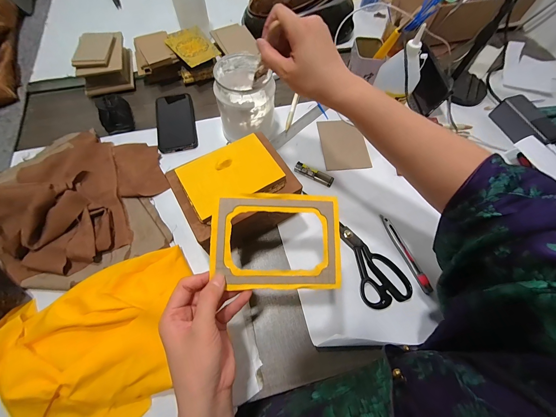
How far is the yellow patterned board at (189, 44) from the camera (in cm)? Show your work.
Edge pixels: (178, 31), (206, 62)
Physical size across the view ≈ 9.9 cm
Size in pixels = √((206 − 178)² + (62 − 31)²) = 42 px
Focal length ≈ 240 px
Distance = focal length × physical size / size in pixels = 240 × 9.9 / 42 = 56.6 cm
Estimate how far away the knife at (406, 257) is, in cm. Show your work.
Edge pixels: (382, 215), (430, 294)
Physical size across the view ≈ 16.3 cm
Size in pixels = √((430 − 382)² + (294 − 215)²) = 92 px
Distance = focal length × physical size / size in pixels = 240 × 16.3 / 92 = 42.5 cm
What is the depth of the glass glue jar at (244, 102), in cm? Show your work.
Edge pixels: (236, 53), (236, 140)
Physical size across the view ≈ 17.5 cm
Size in pixels = 140 − 53 = 87 px
Distance = focal length × physical size / size in pixels = 240 × 17.5 / 87 = 48.3 cm
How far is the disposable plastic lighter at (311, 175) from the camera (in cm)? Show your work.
Edge pixels: (295, 165), (332, 183)
Physical size across the view ≈ 8.4 cm
Size in pixels = √((332 − 295)² + (183 − 165)²) = 41 px
Distance = focal length × physical size / size in pixels = 240 × 8.4 / 41 = 49.2 cm
